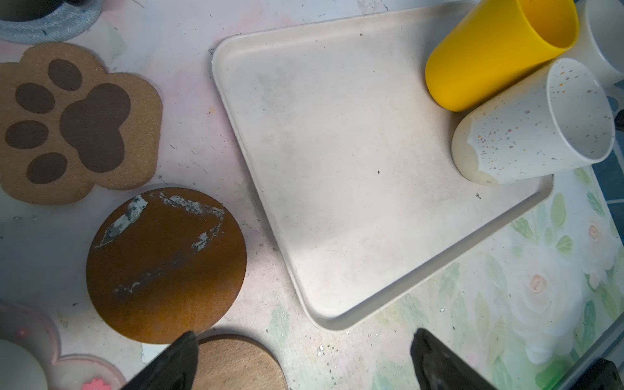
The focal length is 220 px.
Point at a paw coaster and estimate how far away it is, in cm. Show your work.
Position in the image: (81, 117)
Endpoints: (81, 48), (81, 198)
Apparent size = 198 - 48 = 150 px
Actual size ≈ 11.3 cm
Distance = focal length · actual size / apparent size = 220 · 11.3 / 150 = 16.6 cm
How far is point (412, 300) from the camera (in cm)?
23.2
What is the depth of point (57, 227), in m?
0.159
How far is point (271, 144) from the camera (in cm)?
20.8
